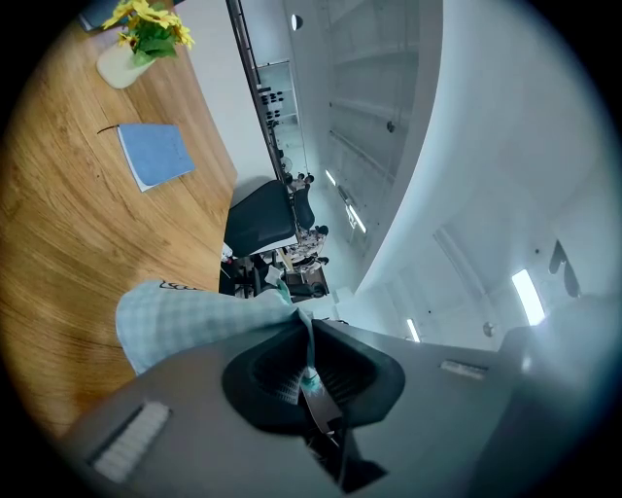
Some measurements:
Input: Checking: how far is the surface at column 328, row 242 from my camera right now, in metres?
Output: roughly 4.91m
Input: Give me the depth of the surface at column 351, row 146. (Unit: metres)
Output: roughly 3.82m
Input: camera to the surface at column 337, row 180 distance pls
(Unit: metres)
Output: roughly 5.31m
Input: What's farther from the viewpoint: the surface at column 244, row 166 or the surface at column 262, row 267?
Output: the surface at column 262, row 267
Input: Quick one: depth of the surface at column 375, row 155, in metres?
Output: roughly 3.01m
Input: Estimate how far the surface at column 366, row 305 lies from the surface at column 262, row 267 in the physical scene. (Unit: metres)
Output: roughly 3.53m
Input: Is the separation between the surface at column 366, row 305 and the camera under 3m?
Output: no
Input: what is distance between the surface at column 375, row 155 and the surface at column 244, row 166
(Unit: metres)
Output: roughly 3.48m
